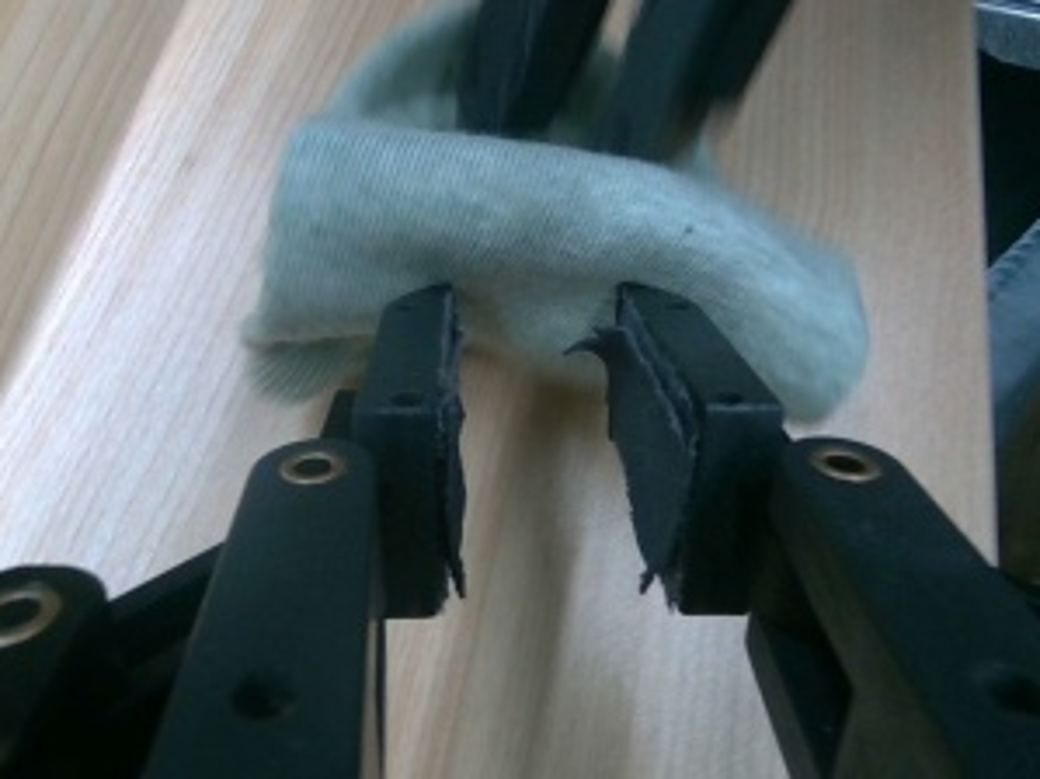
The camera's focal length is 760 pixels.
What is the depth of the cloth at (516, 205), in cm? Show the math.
Physical size ≈ 5.8 cm
Opposite edges: (274, 195), (771, 216)
Apparent size = √((771 - 274)² + (216 - 195)²) = 497 px
Depth = focal length × physical size / apparent size = 760 × 5.8 / 497 = 8.9 cm
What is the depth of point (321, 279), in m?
0.090
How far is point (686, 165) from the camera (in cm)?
10.1
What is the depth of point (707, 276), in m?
0.086
